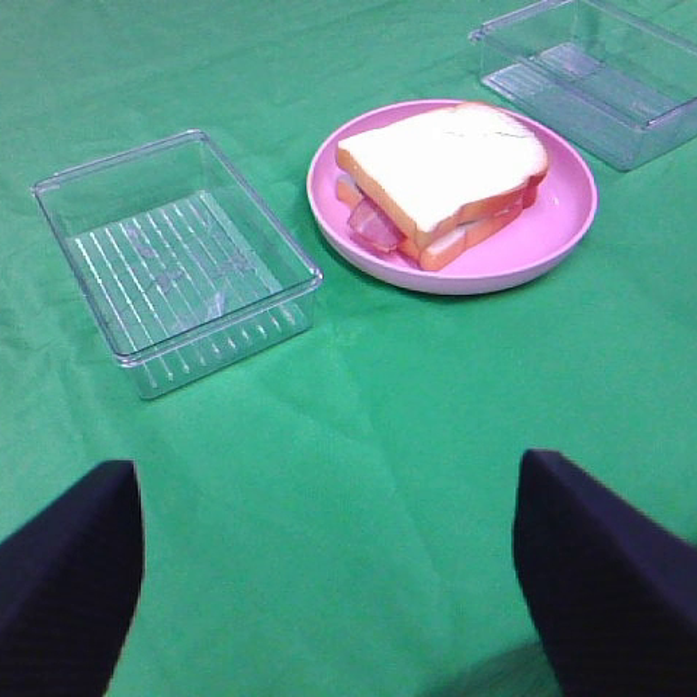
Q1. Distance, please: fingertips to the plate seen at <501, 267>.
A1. approximately 41.0 centimeters

